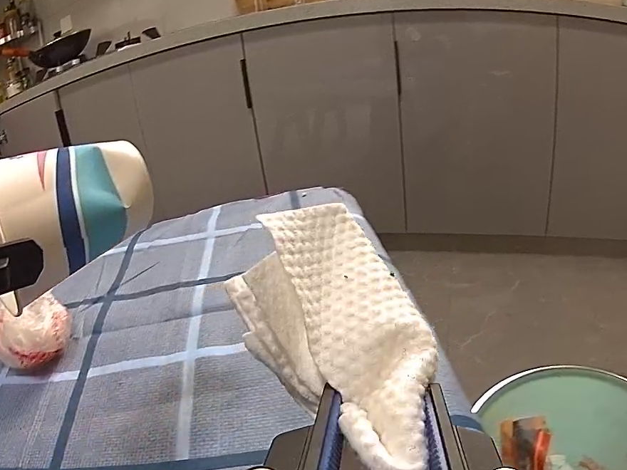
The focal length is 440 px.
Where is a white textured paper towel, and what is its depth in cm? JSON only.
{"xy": [326, 314], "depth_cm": 12.7}
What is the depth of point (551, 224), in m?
1.23
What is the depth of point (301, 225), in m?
0.14
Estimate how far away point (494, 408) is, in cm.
39.9
